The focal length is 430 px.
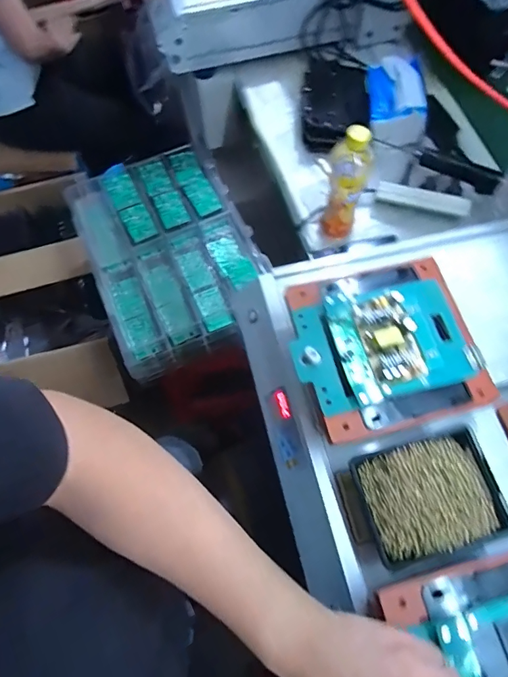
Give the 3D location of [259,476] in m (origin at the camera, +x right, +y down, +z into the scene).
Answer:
(0.017, 0.437, 1.364)

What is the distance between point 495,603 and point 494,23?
114.5cm

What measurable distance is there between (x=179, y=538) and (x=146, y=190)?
2.959 feet

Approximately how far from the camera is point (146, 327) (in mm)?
943

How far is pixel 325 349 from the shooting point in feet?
1.638

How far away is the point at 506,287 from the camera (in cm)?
59.0

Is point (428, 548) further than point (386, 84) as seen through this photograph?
No

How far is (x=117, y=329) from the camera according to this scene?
913mm

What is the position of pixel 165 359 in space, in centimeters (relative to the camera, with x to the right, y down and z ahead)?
(-19.4, 4.7, 95.5)

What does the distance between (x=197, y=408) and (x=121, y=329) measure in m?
0.521

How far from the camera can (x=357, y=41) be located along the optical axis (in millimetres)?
992

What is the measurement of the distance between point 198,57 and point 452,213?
0.639 metres

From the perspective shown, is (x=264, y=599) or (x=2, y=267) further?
(x=2, y=267)

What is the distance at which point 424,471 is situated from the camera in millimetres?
461

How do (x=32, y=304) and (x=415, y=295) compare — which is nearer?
(x=415, y=295)

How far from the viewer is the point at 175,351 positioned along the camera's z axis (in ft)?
3.123

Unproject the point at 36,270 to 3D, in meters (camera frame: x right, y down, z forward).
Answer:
(-0.623, -0.194, 1.244)

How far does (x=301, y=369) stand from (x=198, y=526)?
0.705 ft

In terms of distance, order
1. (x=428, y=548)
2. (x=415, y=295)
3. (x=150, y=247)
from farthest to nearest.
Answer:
(x=150, y=247)
(x=415, y=295)
(x=428, y=548)

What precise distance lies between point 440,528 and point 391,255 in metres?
0.370

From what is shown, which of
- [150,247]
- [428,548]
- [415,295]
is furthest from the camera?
[150,247]

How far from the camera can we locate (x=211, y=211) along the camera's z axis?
1036mm

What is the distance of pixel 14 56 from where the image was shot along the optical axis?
1096mm
